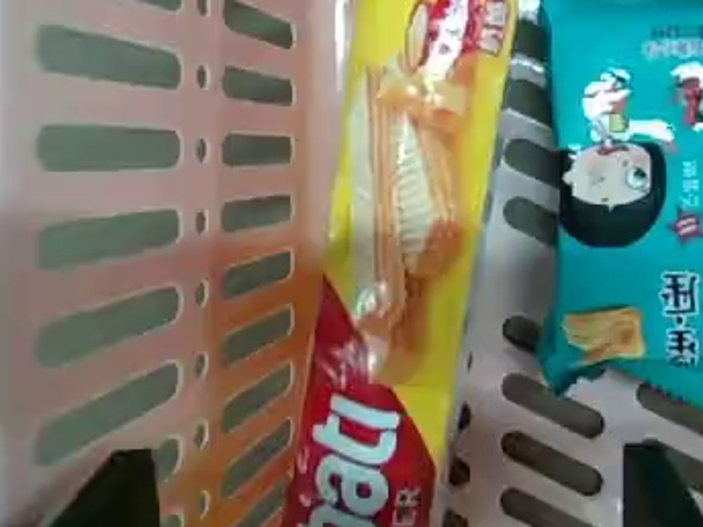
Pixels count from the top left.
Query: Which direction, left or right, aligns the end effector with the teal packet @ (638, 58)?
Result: right
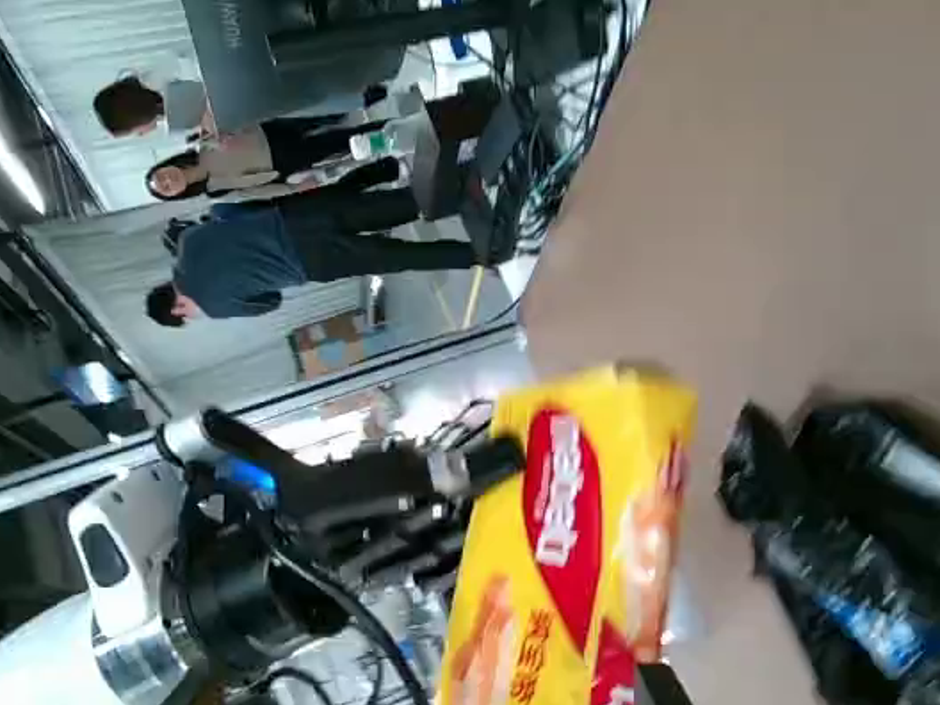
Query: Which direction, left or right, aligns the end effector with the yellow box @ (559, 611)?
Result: right
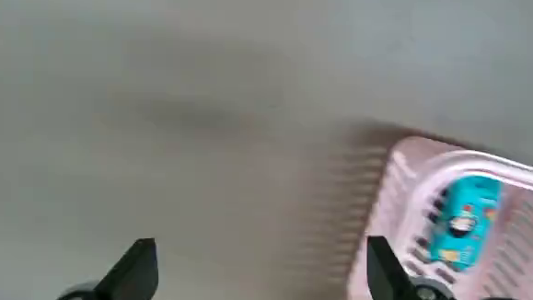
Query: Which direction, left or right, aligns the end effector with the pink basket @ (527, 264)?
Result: right
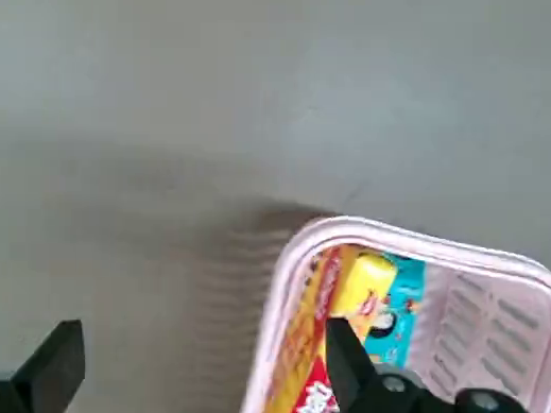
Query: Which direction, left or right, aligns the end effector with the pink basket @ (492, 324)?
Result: right
